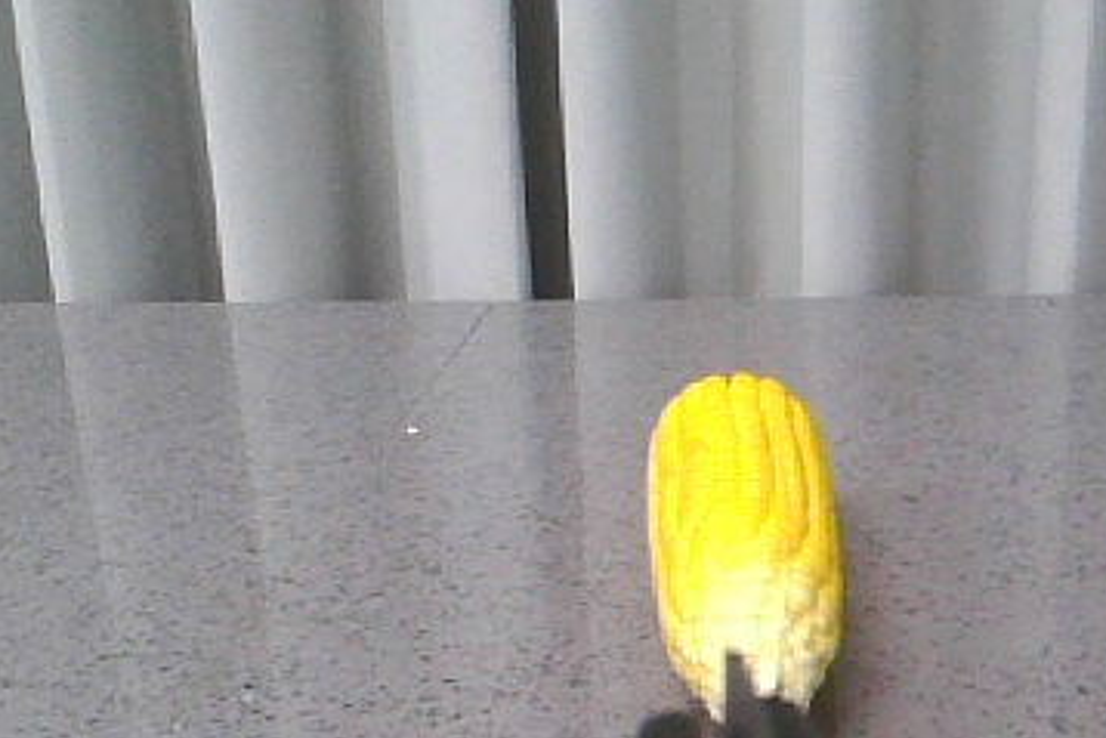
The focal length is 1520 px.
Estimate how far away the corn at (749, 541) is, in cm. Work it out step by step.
Physical size ≈ 4.7 cm
Opposite edges: (651, 554), (841, 529)
Size in pixels = √((841 - 651)² + (554 - 529)²) = 192 px
Distance from the camera = focal length × physical size / size in pixels = 1520 × 4.7 / 192 = 37.2 cm
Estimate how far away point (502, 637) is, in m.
0.399
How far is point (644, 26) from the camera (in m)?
0.716
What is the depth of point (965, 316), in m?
0.711
